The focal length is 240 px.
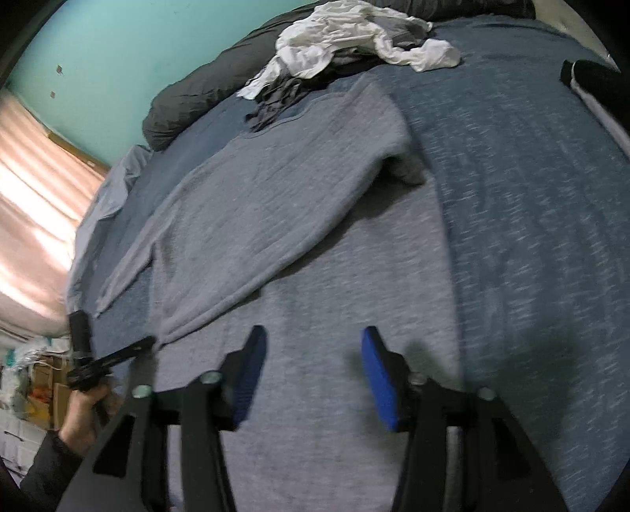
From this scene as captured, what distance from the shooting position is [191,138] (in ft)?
2.366

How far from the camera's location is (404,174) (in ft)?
0.649

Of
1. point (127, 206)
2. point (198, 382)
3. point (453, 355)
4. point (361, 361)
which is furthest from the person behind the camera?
point (127, 206)

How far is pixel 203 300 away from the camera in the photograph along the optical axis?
273mm

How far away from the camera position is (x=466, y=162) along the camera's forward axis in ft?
0.618

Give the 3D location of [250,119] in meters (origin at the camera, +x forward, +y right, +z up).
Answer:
(0.485, -0.154, 0.359)

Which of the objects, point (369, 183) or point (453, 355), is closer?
point (453, 355)

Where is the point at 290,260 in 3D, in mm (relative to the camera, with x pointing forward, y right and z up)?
(231, -23, 9)

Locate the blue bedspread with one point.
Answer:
[532,197]

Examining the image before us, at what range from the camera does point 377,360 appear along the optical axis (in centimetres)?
9.0

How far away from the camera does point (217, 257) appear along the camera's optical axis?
0.966 feet

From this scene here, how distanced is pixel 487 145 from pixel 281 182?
250 millimetres

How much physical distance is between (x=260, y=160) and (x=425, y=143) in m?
0.247

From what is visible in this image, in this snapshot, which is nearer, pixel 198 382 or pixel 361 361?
pixel 198 382

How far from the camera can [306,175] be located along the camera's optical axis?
0.274 meters

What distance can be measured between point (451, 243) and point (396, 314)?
0.074 meters

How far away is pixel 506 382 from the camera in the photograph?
0.345 feet

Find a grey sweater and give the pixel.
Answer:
(276, 205)

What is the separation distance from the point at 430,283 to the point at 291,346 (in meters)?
0.122
